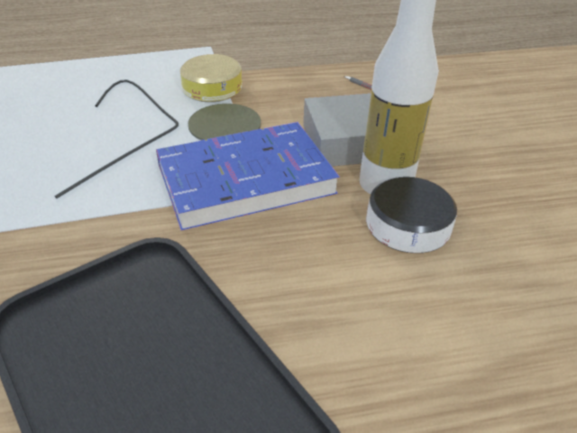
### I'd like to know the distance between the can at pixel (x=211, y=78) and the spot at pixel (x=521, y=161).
0.404 m

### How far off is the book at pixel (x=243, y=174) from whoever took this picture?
0.572 m

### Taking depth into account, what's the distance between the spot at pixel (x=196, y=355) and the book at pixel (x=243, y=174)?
0.216 m

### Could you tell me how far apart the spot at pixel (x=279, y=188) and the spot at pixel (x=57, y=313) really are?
0.241 m

